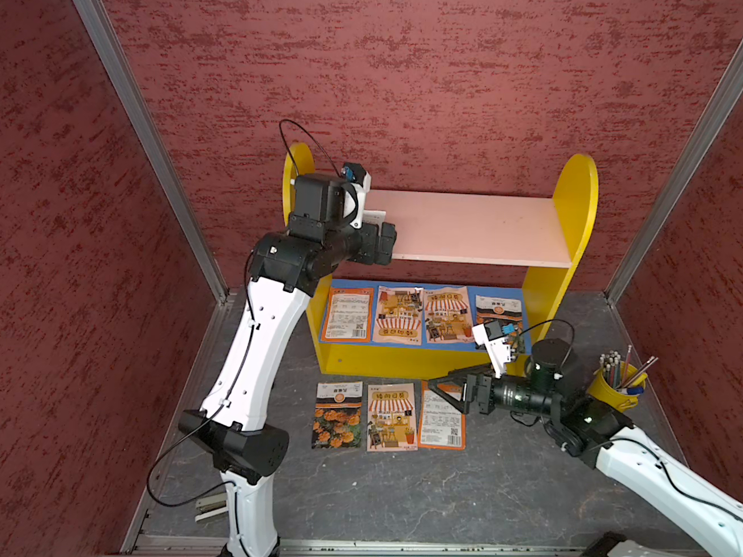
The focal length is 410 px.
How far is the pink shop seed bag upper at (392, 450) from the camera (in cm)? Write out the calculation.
True size ≈ 11.5 cm
Endpoints: (366, 451), (417, 450)
Apparent size = √((417 - 366)² + (451 - 450)²) = 51 px
Depth = focal length · true size / apparent size = 410 · 11.5 / 51 = 92.5 cm
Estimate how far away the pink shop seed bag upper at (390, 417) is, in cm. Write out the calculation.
True size ≈ 11.8 cm
Endpoints: (366, 417), (415, 417)
Apparent size = 415 - 366 = 49 px
Depth = focal length · true size / apparent size = 410 · 11.8 / 49 = 98.7 cm
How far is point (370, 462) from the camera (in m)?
0.904
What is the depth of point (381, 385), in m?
1.032
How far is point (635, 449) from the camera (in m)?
0.512
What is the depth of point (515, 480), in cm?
88.4
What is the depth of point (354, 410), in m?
0.983
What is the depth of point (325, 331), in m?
0.950
